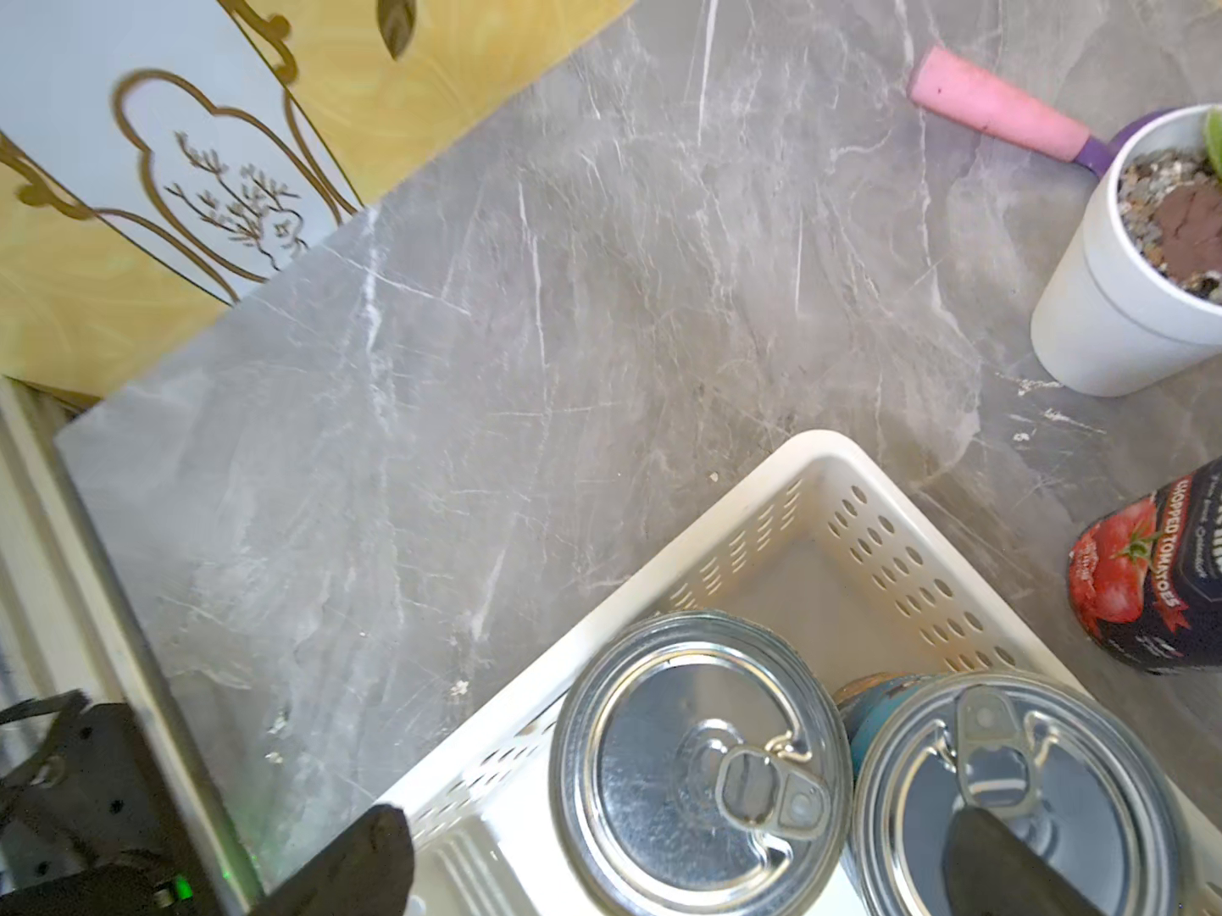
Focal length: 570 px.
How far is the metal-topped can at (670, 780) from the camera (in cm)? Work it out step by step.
Physical span ≈ 8.5 cm
Edge pixels: (550, 780), (852, 780)
Span in the image = 852 − 550 = 302 px
Depth = focal length × physical span / span in the image = 570 × 8.5 / 302 = 16.0 cm
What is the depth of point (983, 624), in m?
0.202
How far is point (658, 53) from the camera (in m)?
0.375
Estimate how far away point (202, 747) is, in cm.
28.6
